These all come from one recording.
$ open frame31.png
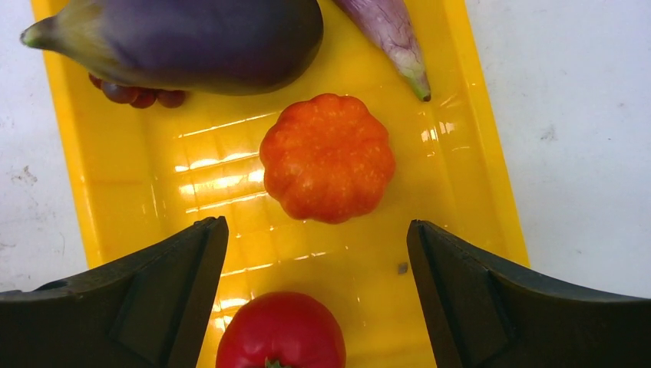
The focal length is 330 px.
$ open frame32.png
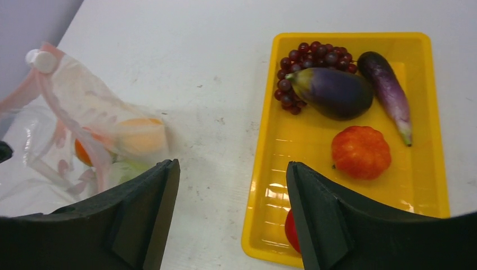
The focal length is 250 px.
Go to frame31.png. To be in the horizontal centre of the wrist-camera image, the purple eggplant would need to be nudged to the right.
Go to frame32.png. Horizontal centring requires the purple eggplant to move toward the left.
